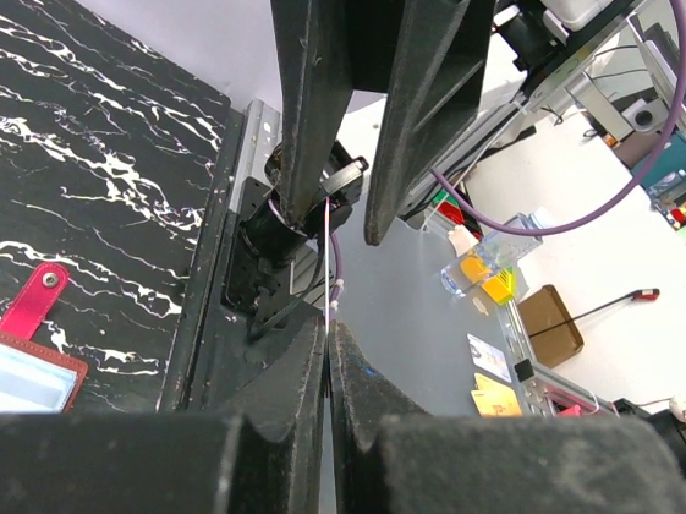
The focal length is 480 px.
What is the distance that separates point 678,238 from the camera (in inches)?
89.18

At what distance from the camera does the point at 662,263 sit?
2.276 m

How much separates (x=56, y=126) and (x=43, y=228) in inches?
4.91

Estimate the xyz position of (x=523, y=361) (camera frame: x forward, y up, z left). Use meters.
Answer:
(0.752, -0.165, -0.284)

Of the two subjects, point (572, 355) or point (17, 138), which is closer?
point (17, 138)

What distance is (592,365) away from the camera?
235.5 centimetres

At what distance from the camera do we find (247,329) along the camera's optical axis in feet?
1.456

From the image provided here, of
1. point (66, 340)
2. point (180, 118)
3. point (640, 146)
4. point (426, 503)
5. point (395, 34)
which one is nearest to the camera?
point (426, 503)

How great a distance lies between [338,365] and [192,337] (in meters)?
0.326

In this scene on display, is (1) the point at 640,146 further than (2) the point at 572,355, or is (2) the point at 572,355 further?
(1) the point at 640,146

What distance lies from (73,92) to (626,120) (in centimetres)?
78.7

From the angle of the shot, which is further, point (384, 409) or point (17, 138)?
point (17, 138)

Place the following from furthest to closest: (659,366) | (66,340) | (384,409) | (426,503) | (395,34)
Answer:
(659,366) > (66,340) > (395,34) > (384,409) > (426,503)

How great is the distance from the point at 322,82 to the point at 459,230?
2.442ft

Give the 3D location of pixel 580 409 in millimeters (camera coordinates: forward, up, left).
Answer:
(791, -253, -395)

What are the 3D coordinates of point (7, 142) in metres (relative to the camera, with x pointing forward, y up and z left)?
(0.392, 0.095, 0.280)

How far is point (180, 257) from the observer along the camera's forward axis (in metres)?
0.438

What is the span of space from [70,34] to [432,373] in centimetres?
57.4

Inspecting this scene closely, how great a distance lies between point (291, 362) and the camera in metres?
0.102

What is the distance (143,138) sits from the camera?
50.4 cm

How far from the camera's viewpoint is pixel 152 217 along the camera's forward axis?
1.464 feet

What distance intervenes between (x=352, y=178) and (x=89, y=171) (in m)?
0.239

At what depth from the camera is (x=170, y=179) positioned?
49.4cm
